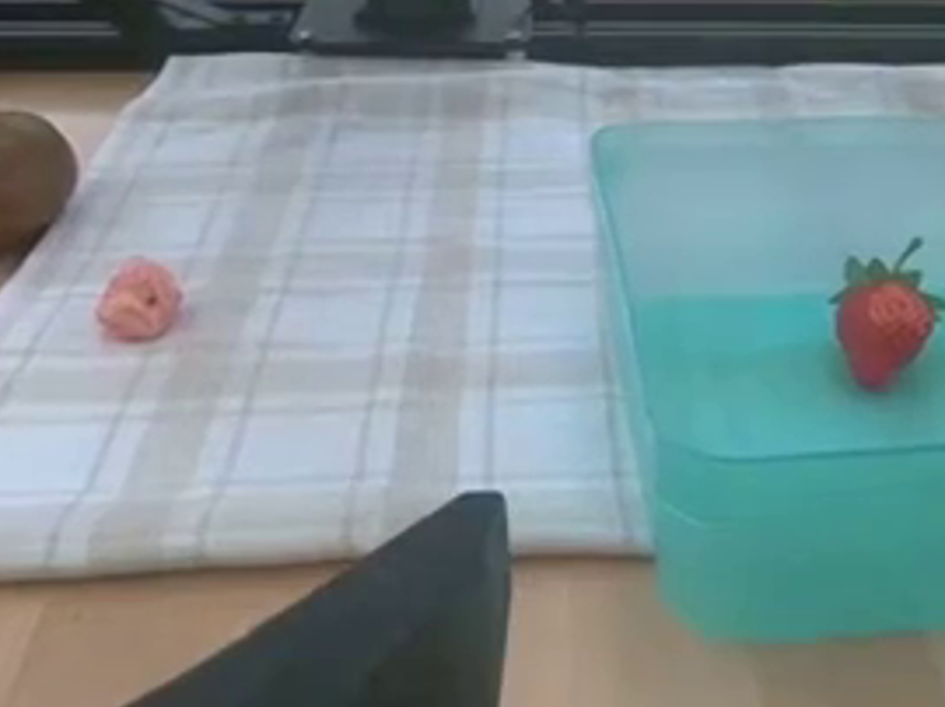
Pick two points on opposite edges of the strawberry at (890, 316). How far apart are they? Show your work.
Physical size ≈ 3.6 cm
Edges: (870, 264), (909, 362)
Apparent size = √((909 - 870)² + (362 - 264)²) = 105 px
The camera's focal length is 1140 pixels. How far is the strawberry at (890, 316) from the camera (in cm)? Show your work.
Depth = focal length · physical size / apparent size = 1140 · 3.6 / 105 = 39.1 cm
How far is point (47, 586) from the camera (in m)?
0.31
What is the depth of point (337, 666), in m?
0.07
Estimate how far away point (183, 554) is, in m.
0.31
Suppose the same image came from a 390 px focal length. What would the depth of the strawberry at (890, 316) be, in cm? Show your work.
Depth = focal length · physical size / apparent size = 390 · 3.6 / 105 = 13.4 cm
